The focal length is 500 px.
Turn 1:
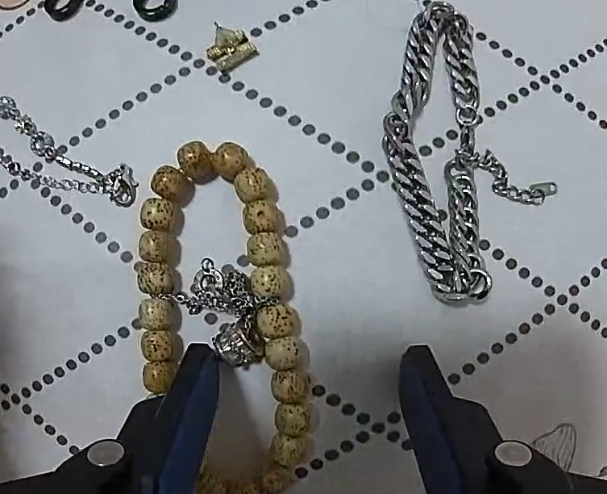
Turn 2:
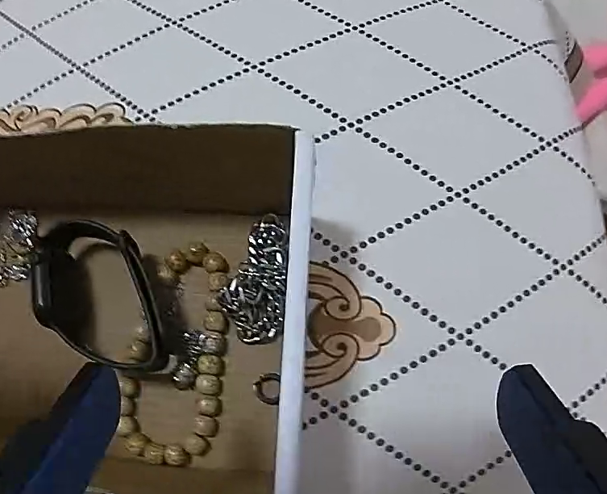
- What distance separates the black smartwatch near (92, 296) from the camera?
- Roughly 8.4 inches from the viewpoint.
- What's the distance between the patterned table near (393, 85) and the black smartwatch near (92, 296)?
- Close to 7.2 inches.
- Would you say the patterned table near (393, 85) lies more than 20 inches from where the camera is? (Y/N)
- N
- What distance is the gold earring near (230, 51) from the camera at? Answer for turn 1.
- Roughly 5.4 inches from the viewpoint.
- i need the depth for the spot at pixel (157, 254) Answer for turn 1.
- Maybe 5.0 inches.
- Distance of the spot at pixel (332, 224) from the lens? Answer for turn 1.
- I'd say 5.2 inches.
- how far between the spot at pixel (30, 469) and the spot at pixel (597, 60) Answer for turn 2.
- 27.3 inches or so.
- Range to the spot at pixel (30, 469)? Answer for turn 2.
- Roughly 2.7 inches.
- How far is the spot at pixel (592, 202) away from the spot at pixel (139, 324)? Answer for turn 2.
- Approximately 9.0 inches.
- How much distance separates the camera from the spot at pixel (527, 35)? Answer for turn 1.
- Roughly 5.4 inches.
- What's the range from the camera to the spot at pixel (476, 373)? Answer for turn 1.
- Close to 5.0 inches.
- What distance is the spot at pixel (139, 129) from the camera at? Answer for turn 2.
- Around 6.4 inches.
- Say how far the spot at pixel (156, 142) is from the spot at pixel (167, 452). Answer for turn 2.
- I'd say 4.9 inches.
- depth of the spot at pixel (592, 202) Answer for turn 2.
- 8.9 inches.
